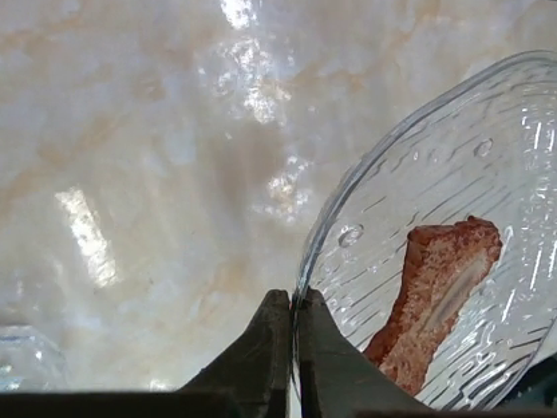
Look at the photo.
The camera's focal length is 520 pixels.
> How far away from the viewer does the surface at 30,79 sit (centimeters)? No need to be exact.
19
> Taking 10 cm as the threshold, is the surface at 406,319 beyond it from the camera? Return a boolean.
true
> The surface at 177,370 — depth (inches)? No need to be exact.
10
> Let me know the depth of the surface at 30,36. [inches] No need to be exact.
7
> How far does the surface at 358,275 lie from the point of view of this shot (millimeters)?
167
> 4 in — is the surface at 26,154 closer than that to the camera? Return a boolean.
false
